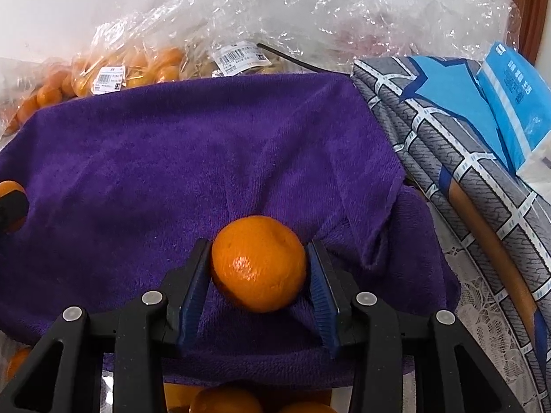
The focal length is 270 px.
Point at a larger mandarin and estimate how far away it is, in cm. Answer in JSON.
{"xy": [257, 268], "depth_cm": 9.3}
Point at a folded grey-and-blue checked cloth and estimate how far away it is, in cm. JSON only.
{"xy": [489, 195], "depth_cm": 10.6}
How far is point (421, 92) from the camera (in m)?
0.16
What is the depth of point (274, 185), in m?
0.17
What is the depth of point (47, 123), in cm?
21.9
